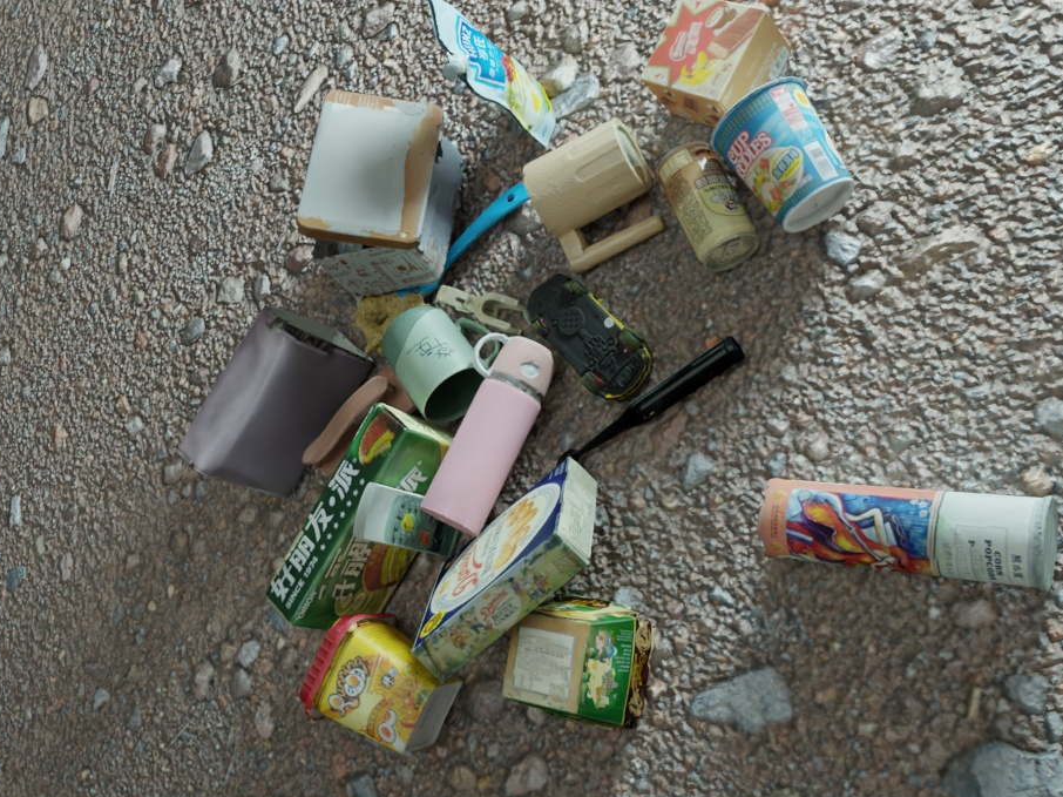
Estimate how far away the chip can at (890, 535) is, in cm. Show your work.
Opposite edges: (759, 525), (1056, 544)
Physical span parallel to the image plane ~ 23.7 cm
Span in the image = sqrt((1056 - 759)**2 + (544 - 525)**2) = 298 px
Focal length ~ 1080 px
Distance from the camera = focal length * physical span / span in the image = 1080 * 23.7 / 298 = 85.9 cm
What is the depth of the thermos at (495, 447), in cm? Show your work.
Opposite edges: (522, 336), (457, 529)
Physical span parallel to the image plane ~ 20.3 cm
Span in the image = sqrt((522 - 457)**2 + (529 - 336)**2) = 204 px
Distance from the camera = focal length * physical span / span in the image = 1080 * 20.3 / 204 = 107.5 cm
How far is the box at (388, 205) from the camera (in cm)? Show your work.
Opposite edges: (378, 96), (378, 295)
Physical span parallel to the image plane ~ 21.4 cm
Span in the image = 295 - 96 = 199 px
Distance from the camera = focal length * physical span / span in the image = 1080 * 21.4 / 199 = 116.1 cm
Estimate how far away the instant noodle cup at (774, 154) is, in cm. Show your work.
Opposite edges: (747, 94), (814, 226)
Physical span parallel to the image plane ~ 13.2 cm
Span in the image = sqrt((814 - 747)**2 + (226 - 94)**2) = 148 px
Distance from the camera = focal length * physical span / span in the image = 1080 * 13.2 / 148 = 96.3 cm
